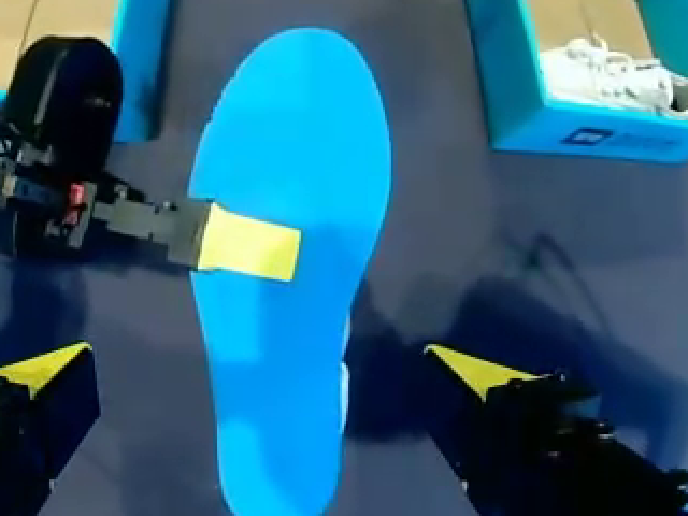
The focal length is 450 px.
Question: Okay, how far behind the point at [373, 173] does the point at [643, 190] sit (cm)?
Answer: roughly 35.9 centimeters

Question: Estimate depth: the point at [153, 450]. Answer in cm.
Answer: roughly 45.2 centimeters

Question: What is the distance between the camera and the point at [366, 435] (cm)?
Answer: roughly 48.3 centimeters

Question: Please report the distance between the lens and the point at [65, 443]. Answer in cm.
Answer: roughly 8.1 centimeters

Question: What distance separates the point at [398, 125] from the camera (cm)?
Answer: roughly 51.3 centimeters

